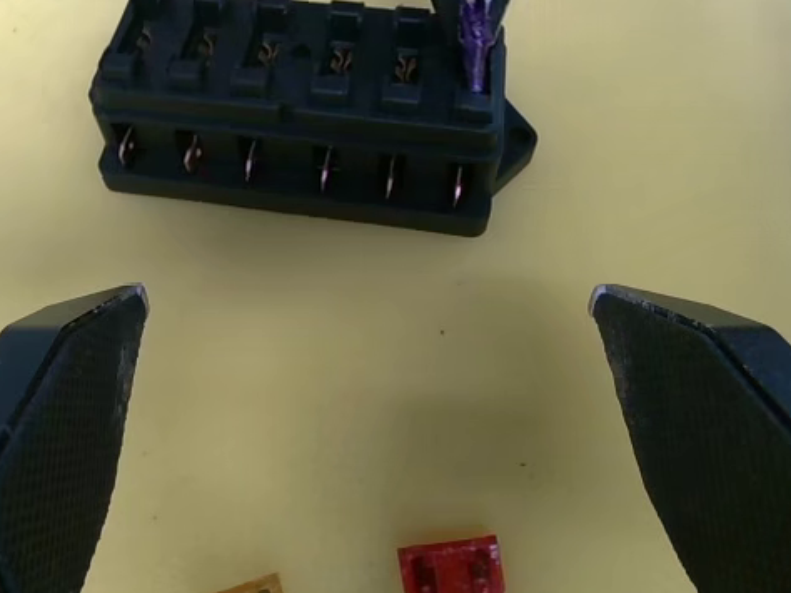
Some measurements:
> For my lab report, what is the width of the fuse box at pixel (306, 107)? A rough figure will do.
5 centimeters
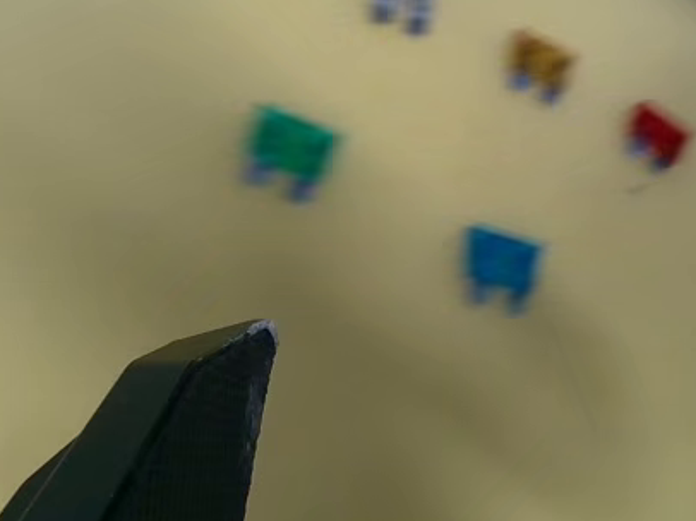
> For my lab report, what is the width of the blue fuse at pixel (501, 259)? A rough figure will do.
2 centimeters
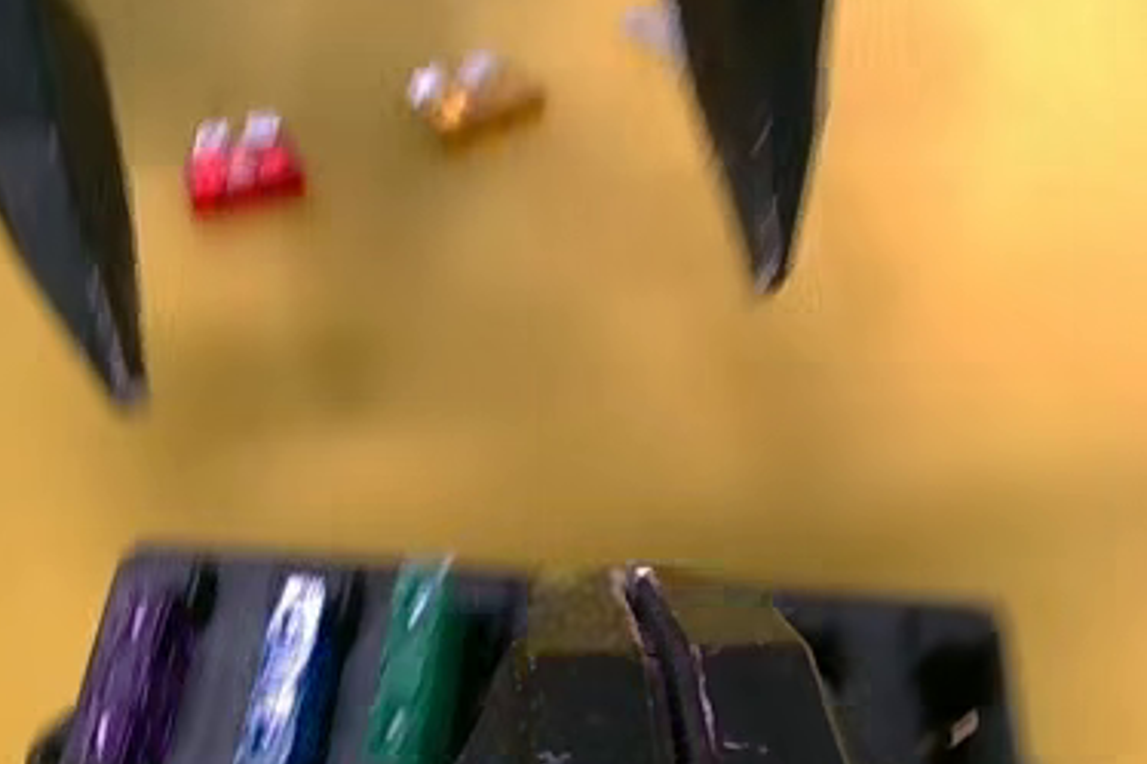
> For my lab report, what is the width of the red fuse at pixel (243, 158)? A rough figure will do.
2 centimeters
